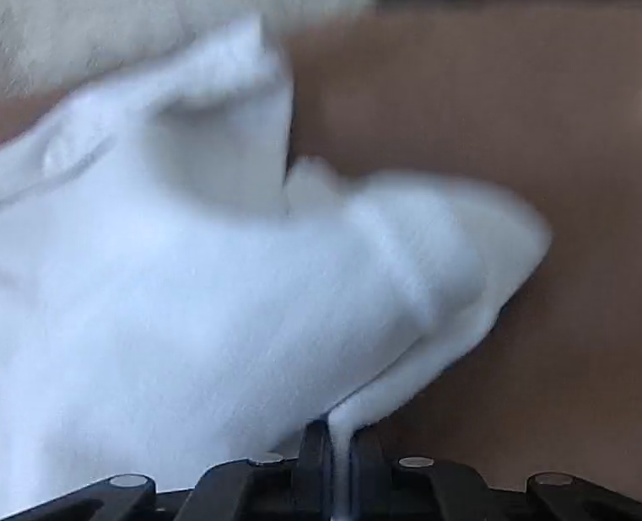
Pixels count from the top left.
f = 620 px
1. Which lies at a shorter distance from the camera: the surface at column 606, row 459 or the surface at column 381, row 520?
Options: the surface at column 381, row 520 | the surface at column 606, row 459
the surface at column 381, row 520
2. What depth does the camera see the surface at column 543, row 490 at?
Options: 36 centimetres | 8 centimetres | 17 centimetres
8 centimetres
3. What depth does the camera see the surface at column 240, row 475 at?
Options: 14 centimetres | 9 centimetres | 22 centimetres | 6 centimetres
9 centimetres
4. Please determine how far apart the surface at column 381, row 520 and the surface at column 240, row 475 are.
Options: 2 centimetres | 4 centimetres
2 centimetres
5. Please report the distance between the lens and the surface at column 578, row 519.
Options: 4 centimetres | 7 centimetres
7 centimetres
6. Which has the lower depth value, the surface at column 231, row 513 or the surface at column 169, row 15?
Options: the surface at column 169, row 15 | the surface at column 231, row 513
the surface at column 231, row 513
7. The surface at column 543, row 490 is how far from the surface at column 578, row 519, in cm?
1 centimetre.
